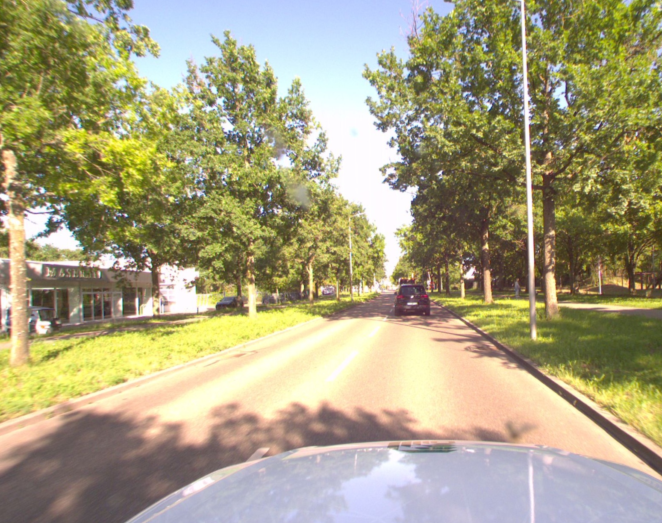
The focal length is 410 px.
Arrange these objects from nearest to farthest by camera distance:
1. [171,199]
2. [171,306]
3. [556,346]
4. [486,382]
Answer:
[486,382] < [556,346] < [171,199] < [171,306]

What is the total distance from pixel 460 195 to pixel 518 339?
10.00m

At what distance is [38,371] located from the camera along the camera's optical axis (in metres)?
9.44

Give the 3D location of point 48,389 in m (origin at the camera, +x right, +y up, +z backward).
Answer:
(-4.20, -1.96, -7.33)

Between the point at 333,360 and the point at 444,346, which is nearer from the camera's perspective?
the point at 333,360

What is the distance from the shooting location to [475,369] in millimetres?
7058

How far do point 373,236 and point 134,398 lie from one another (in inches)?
1916

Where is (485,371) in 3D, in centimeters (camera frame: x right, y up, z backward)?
(275, -193, -690)

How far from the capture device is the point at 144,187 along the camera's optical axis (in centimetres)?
952

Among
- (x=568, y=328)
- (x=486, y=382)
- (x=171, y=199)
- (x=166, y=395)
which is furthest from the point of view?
(x=171, y=199)

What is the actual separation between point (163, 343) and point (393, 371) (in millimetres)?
8797

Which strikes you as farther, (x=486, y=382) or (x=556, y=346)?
(x=556, y=346)

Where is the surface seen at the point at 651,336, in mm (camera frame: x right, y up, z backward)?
(7407, -1704, -8266)

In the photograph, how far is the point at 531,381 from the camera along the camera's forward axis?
597 centimetres

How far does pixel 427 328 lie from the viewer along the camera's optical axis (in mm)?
14363

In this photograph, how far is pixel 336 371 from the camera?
753cm

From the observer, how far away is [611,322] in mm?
10690

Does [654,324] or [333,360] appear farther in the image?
[654,324]

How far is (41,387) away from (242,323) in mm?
11014

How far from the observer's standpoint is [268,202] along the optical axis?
72.2 ft

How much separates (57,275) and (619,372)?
3816 cm

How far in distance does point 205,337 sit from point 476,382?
29.8ft

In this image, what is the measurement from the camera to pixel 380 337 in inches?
490
